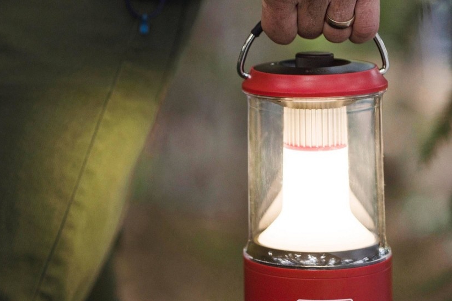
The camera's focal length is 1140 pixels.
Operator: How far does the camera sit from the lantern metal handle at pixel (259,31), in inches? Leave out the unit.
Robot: 30.5
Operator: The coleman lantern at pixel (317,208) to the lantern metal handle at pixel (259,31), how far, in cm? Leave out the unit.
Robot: 12.8
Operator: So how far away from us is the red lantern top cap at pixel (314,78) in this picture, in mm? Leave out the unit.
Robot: 745
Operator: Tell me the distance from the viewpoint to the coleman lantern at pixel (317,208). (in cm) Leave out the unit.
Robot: 77.6
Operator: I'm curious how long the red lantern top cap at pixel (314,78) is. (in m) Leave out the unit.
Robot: 0.095
